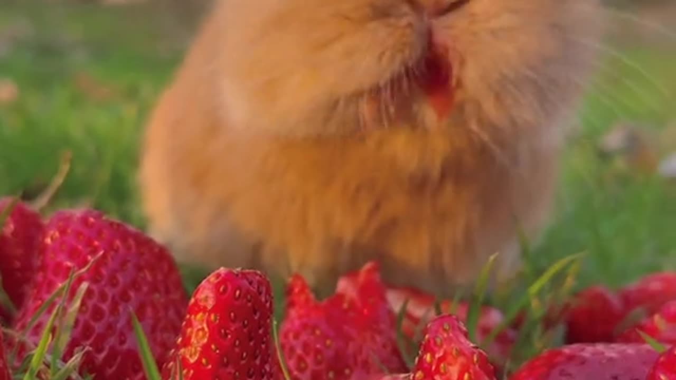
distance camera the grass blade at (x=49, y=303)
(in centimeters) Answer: Roughly 31.5 centimeters
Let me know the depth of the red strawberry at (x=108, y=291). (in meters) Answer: Roughly 0.319 meters
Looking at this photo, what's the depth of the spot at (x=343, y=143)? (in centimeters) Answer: Roughly 37.8 centimeters
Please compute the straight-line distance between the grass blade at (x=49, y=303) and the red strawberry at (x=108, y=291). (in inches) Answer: Roughly 0.5 inches
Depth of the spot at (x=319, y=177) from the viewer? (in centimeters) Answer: Roughly 38.9 centimeters
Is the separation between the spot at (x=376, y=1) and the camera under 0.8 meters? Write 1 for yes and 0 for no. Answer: 1
